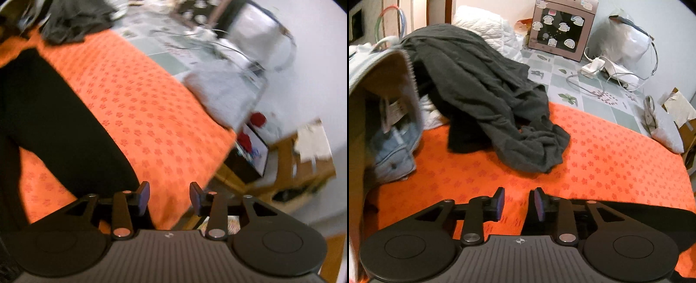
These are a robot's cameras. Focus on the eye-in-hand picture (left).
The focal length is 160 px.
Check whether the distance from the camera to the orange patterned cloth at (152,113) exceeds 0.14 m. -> yes
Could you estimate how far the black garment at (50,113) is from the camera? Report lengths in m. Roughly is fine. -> about 0.20 m
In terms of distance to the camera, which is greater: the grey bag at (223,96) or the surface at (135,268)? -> the grey bag at (223,96)
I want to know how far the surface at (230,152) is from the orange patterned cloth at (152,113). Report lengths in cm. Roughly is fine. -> about 53 cm
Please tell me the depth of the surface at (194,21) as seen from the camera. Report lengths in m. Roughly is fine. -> about 0.64 m
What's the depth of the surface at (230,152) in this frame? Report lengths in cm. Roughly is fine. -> about 71 cm
